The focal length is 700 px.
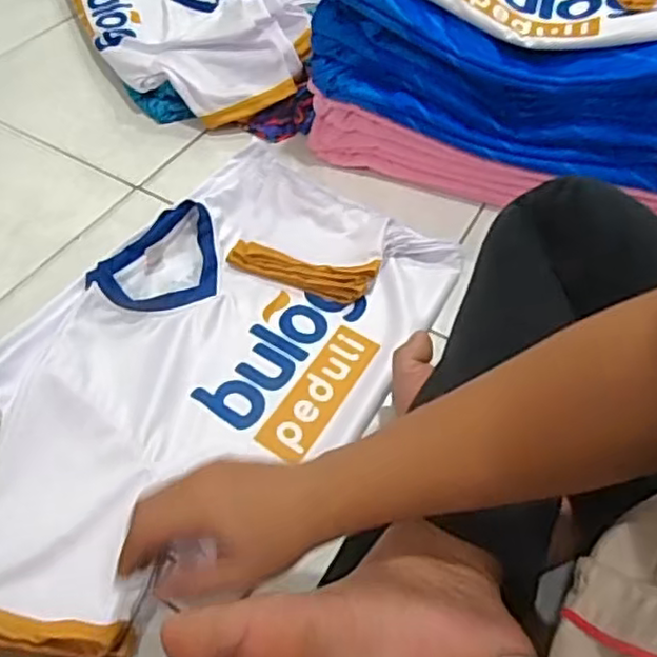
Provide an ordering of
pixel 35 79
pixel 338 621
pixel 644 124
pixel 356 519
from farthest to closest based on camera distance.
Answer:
pixel 35 79 → pixel 644 124 → pixel 356 519 → pixel 338 621

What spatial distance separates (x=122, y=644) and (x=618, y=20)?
0.839 m

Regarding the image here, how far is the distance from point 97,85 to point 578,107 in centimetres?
71.4

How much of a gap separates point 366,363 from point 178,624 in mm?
398

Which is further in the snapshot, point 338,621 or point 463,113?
point 463,113

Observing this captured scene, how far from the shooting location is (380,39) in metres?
0.852

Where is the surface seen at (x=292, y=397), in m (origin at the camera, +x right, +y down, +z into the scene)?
(-0.041, 0.067, 0.724)

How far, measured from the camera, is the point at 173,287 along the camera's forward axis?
0.782m

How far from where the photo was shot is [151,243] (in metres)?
0.781

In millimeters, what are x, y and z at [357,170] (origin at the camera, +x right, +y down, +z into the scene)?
(38, -229, 990)

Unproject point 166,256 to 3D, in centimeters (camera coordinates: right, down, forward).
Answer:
(-19.3, -8.7, 80.0)

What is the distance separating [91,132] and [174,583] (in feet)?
2.342

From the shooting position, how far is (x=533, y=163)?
92.8cm

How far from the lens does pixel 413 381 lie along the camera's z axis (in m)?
0.679

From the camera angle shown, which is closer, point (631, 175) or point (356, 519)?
point (356, 519)

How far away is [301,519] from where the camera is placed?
47.2 cm

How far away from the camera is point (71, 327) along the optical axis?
2.287 feet

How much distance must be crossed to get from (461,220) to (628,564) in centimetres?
60.1

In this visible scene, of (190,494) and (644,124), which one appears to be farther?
(644,124)

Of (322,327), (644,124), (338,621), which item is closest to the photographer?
(338,621)

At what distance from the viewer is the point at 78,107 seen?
3.303 ft

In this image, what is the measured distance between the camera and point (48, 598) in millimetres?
547

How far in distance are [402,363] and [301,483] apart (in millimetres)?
242
